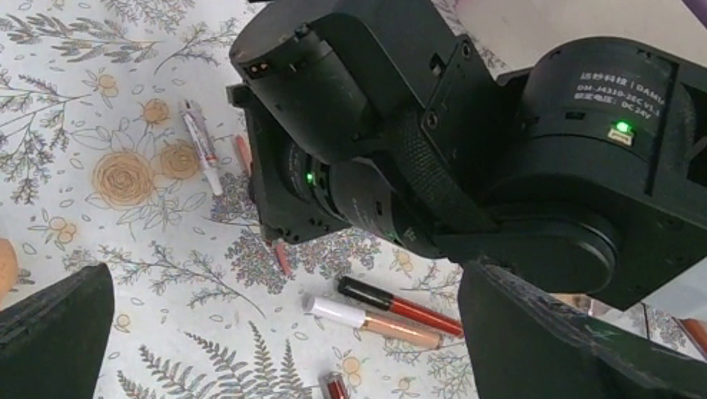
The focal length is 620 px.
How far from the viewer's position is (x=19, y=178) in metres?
0.361

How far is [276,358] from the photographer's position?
1.315 feet

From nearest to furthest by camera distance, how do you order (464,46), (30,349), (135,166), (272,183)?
(30,349) → (464,46) → (272,183) → (135,166)

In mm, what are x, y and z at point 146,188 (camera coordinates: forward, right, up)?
(397, -138, 8)

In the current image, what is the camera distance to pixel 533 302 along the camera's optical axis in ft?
0.378

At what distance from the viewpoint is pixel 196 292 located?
390 mm

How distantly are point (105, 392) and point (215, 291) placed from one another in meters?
0.091

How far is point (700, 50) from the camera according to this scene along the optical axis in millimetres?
386

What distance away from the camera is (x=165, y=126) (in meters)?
0.419

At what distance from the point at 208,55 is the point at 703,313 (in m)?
0.359

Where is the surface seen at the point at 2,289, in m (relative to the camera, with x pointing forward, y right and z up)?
(0.316, -0.191, -0.049)

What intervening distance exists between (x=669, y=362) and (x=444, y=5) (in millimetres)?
551

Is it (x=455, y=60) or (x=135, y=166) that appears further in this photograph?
(x=135, y=166)

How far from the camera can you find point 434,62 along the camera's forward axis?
0.723 ft

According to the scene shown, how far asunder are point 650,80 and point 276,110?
125 mm

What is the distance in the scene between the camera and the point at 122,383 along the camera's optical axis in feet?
1.150

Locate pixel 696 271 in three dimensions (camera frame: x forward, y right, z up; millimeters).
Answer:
(202, 106, -22)

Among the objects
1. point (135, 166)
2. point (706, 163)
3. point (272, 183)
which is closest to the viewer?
point (706, 163)

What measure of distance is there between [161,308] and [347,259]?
5.51 inches

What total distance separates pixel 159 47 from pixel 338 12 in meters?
0.284

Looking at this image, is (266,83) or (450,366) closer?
(266,83)

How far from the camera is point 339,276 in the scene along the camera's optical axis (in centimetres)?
44.4

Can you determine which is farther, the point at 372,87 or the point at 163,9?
the point at 163,9
